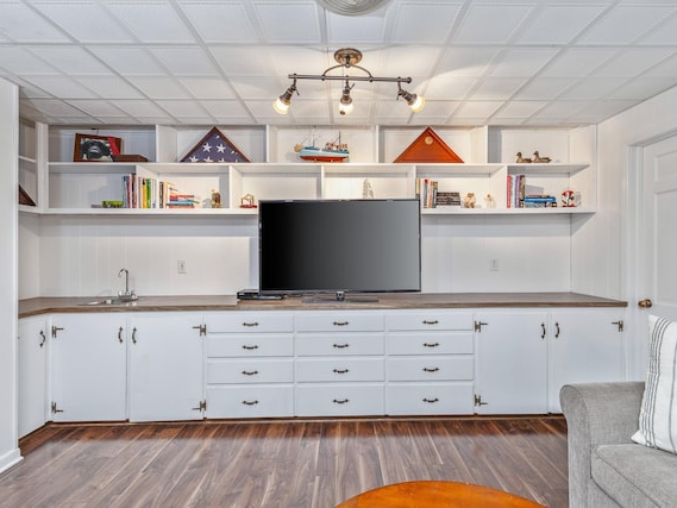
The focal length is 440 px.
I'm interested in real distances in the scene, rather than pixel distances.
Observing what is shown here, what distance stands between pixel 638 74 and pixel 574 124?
103 centimetres

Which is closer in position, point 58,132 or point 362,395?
point 362,395

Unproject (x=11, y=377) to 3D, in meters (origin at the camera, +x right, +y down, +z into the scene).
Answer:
(-1.94, 0.73, 2.64)

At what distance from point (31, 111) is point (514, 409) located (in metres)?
4.15

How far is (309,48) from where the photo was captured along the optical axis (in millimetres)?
2254

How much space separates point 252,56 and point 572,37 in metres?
1.63

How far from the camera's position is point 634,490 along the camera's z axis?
1444 millimetres

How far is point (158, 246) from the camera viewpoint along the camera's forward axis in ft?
12.3

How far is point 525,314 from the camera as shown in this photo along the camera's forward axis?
3.19m

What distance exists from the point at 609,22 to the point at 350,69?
50.8 inches

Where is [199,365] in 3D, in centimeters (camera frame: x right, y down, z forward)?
(-99, 80, 314)

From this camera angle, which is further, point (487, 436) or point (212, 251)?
point (212, 251)

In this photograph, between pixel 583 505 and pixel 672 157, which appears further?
pixel 672 157

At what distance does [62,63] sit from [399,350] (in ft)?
8.96

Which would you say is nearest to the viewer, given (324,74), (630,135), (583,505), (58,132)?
(583,505)

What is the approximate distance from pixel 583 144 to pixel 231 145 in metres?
2.93

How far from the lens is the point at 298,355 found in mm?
3156

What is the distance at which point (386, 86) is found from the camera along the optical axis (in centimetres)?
272

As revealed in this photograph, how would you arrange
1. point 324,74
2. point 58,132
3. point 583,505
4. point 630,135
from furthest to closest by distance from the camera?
point 58,132
point 630,135
point 324,74
point 583,505

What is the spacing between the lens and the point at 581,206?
141 inches

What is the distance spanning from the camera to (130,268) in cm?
375

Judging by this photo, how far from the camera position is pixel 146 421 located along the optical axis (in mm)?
3132

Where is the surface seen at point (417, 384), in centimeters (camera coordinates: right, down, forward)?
(57, 95, 316)
